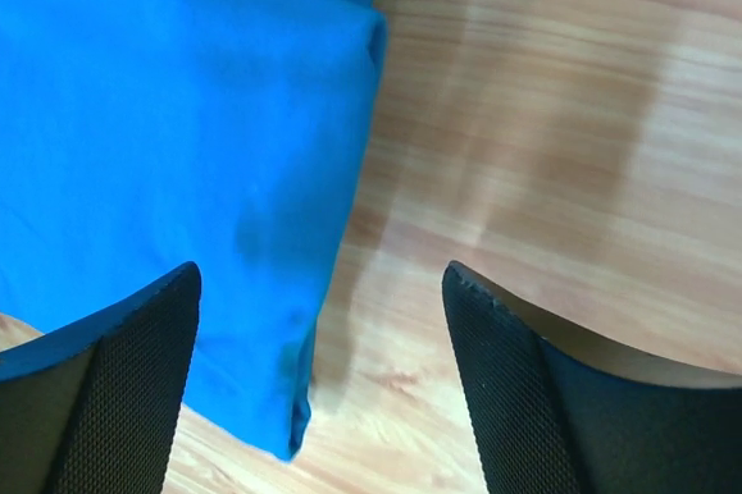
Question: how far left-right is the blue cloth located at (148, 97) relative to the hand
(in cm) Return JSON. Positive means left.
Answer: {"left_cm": 5.6}

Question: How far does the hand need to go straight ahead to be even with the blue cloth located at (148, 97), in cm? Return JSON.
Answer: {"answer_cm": 4.8}

